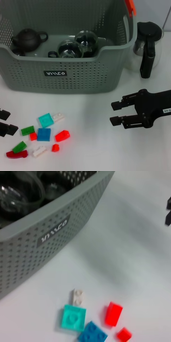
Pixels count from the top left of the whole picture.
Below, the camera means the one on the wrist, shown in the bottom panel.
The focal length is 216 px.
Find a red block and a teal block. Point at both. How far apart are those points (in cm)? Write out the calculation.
Red block: at (114, 314), depth ≈ 32.2 cm
Teal block: at (73, 317), depth ≈ 30.8 cm
Offset in the image plane ≈ 5.9 cm
Depth offset = 32.2 − 30.8 = 1.4 cm
Distance = √(offset in the image plane² + depth offset²) = √(5.9² + 1.4²) = 6.1 cm
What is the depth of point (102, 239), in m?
0.414
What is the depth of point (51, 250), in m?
0.301
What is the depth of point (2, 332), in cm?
27.5
